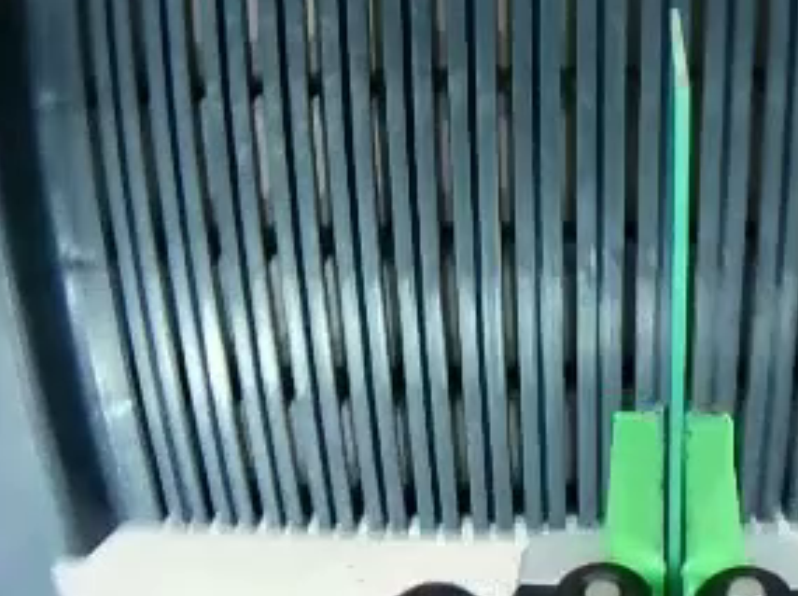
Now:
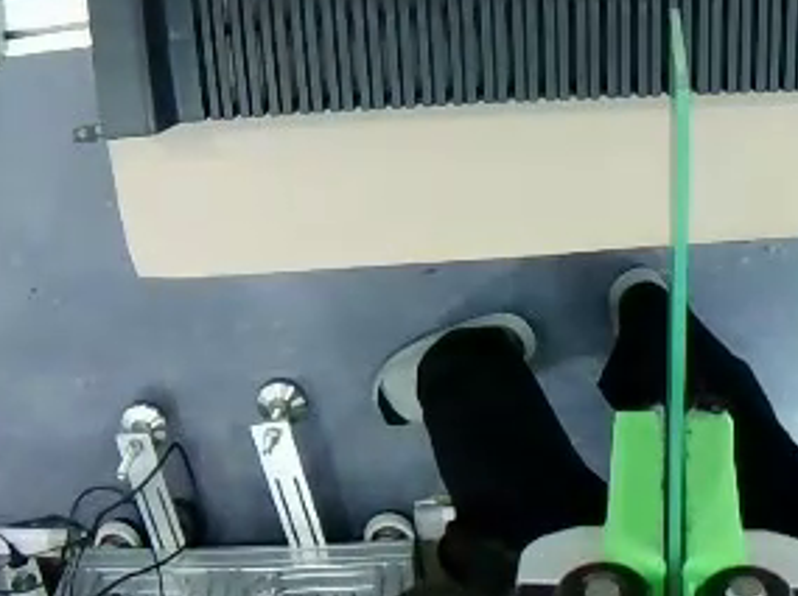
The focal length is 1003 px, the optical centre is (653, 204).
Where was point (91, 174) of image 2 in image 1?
hidden
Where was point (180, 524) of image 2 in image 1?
out of view
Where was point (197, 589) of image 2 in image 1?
out of view
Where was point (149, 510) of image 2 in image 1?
out of view
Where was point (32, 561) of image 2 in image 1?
out of view
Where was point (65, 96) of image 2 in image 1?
hidden
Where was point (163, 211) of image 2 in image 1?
out of view
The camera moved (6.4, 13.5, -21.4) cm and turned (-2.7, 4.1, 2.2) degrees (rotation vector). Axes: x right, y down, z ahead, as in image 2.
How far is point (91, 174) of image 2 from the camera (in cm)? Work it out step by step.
In image 1: hidden, so can't triangulate
Depth by eye ≈ 135.2 cm
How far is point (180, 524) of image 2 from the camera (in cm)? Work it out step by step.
In image 1: out of view, so can't triangulate
Depth by eye ≈ 144.9 cm
